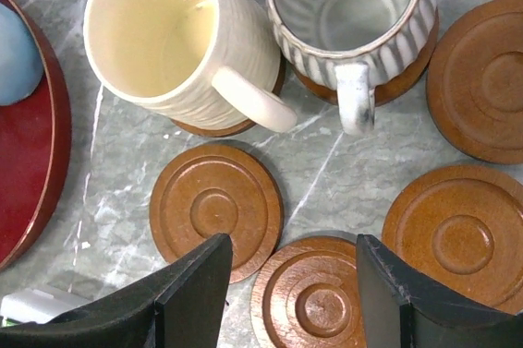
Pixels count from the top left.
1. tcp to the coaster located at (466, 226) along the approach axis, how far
7.6 cm forward.
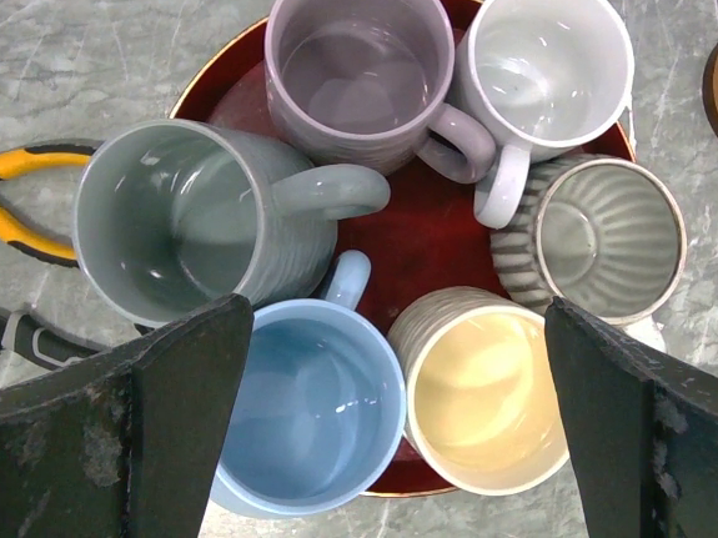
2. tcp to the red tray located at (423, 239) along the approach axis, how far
13.7 cm forward.
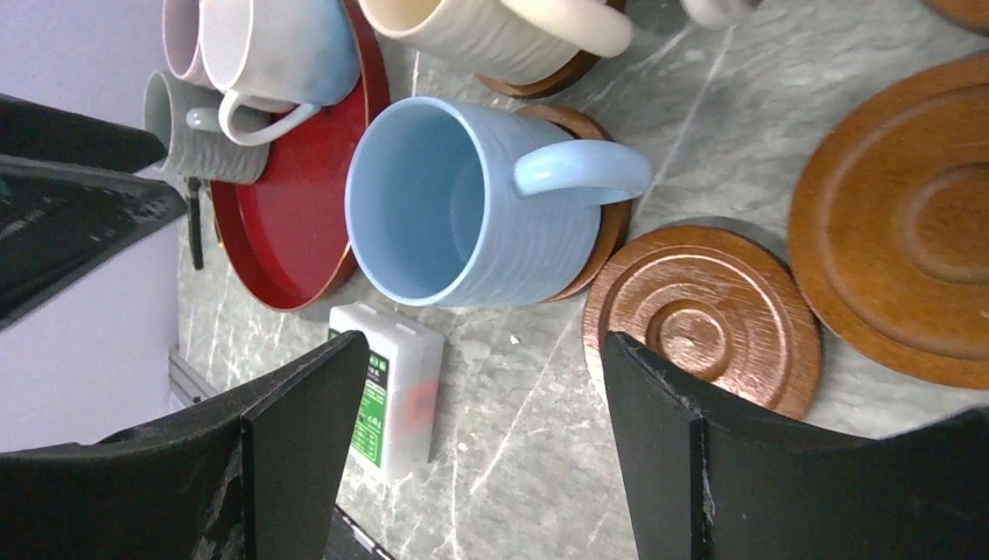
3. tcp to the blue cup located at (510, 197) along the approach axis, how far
6.8 cm forward.
